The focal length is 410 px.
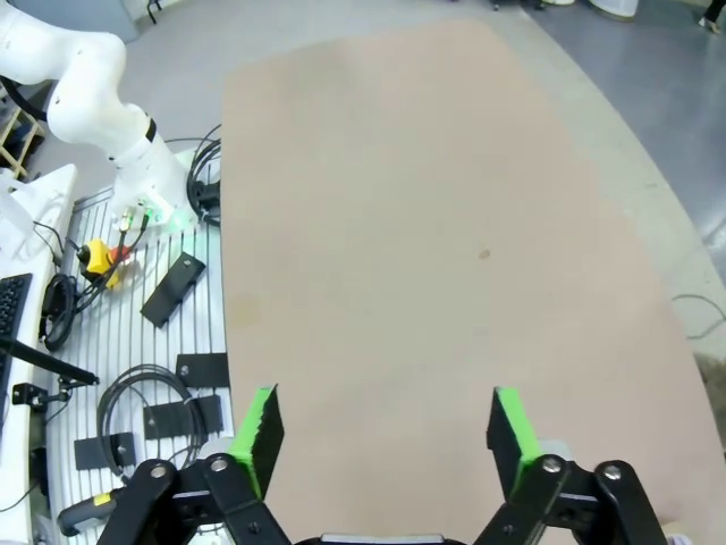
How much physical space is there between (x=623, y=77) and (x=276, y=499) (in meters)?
2.645

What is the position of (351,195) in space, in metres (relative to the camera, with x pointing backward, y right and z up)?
(-0.589, -0.019, 0.125)

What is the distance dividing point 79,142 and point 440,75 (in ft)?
2.128

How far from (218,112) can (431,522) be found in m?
2.245

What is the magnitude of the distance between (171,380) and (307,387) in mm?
296

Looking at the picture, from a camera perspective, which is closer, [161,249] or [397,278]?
[397,278]

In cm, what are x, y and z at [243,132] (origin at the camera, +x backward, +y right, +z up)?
(-68.9, -21.8, 27.0)

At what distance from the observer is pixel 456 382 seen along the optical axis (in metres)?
0.456

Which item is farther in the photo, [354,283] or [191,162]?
[191,162]

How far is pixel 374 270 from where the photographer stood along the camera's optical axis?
53.2 centimetres

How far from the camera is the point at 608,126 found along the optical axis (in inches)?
67.92

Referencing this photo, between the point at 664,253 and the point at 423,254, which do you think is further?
the point at 664,253

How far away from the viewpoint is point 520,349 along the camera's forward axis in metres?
0.462

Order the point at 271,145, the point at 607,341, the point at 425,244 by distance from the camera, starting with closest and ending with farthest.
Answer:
the point at 607,341 < the point at 425,244 < the point at 271,145

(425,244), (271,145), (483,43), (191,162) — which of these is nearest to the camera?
(425,244)

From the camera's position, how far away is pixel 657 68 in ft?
6.310

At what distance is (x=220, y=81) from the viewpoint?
2216 millimetres

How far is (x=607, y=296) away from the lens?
1.547ft

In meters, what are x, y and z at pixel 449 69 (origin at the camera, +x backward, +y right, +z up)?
(-0.697, 0.161, 0.400)

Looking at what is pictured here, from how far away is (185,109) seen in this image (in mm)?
2144

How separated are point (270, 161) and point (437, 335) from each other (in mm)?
389

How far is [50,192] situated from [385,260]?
931 millimetres

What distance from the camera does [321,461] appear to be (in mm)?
436
